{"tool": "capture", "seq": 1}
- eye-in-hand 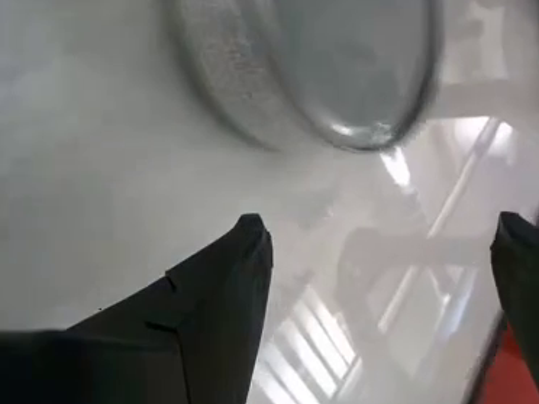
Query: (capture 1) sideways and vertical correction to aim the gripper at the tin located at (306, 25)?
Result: 1.7 centimetres left, 4.7 centimetres up.
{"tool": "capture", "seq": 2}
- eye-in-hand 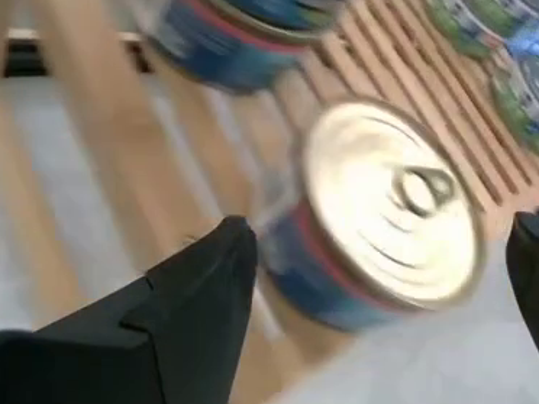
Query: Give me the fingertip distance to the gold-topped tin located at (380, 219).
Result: 4.7 centimetres.
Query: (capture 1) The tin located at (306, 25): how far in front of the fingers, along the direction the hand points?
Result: 1.4 centimetres.
